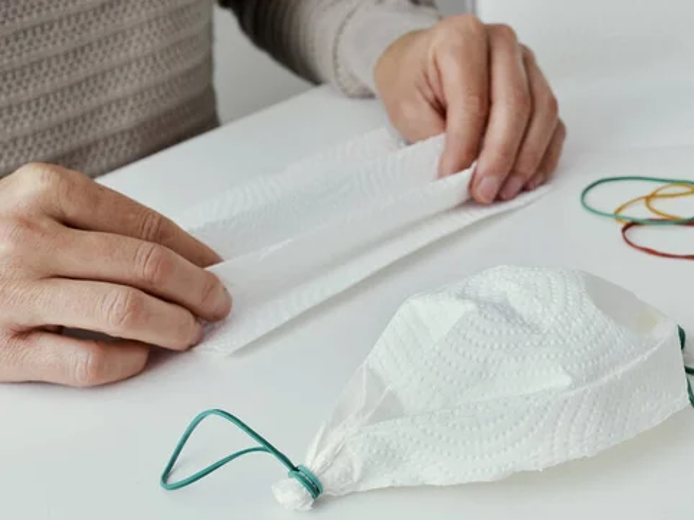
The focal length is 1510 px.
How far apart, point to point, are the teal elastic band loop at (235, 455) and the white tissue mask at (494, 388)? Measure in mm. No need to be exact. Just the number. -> 118
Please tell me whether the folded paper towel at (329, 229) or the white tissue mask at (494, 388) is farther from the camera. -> folded paper towel
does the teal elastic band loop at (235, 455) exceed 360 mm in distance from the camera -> Yes.
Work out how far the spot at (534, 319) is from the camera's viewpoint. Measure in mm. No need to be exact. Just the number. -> 670
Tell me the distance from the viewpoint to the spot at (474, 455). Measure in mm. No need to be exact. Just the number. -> 639
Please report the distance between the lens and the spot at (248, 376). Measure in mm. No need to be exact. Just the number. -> 731
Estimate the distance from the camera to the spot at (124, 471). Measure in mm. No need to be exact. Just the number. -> 675
